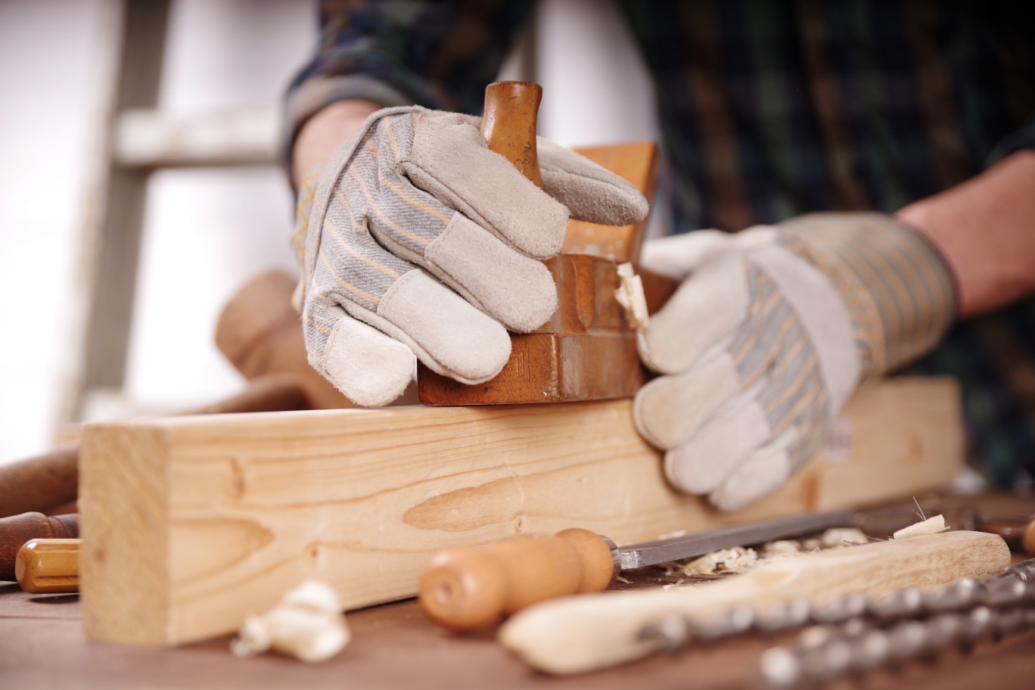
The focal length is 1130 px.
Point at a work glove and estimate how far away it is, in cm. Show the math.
Position in the image: (435, 250)
Endpoints: (304, 324), (590, 163)
Span in the image = sqrt((590 - 304)^2 + (324 - 163)^2) = 328 px
Real span: about 13.3 cm
Depth = focal length * real span / span in the image = 1130 * 13.3 / 328 = 45.8 cm
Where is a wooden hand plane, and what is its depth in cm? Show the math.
Position in the image: (579, 278)
Endpoints: (542, 88), (563, 402)
Span in the image = sqrt((563 - 542)^2 + (402 - 88)^2) = 315 px
Real span: about 13.9 cm
Depth = focal length * real span / span in the image = 1130 * 13.9 / 315 = 49.9 cm
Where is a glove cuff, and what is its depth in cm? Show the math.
Position in the image: (880, 281)
Endpoints: (818, 213), (936, 343)
Span in the image = sqrt((936 - 818)^2 + (343 - 213)^2) = 176 px
Real span: about 11.3 cm
Depth = focal length * real span / span in the image = 1130 * 11.3 / 176 = 72.6 cm
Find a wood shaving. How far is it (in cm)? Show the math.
Position in the image: (297, 626)
Endpoints: (230, 644), (342, 613)
Span in the image = sqrt((342 - 230)^2 + (644 - 613)^2) = 116 px
Real span: about 3.9 cm
Depth = focal length * real span / span in the image = 1130 * 3.9 / 116 = 38.0 cm
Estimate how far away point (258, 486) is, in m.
0.40
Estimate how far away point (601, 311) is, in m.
0.52
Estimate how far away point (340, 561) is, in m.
0.43
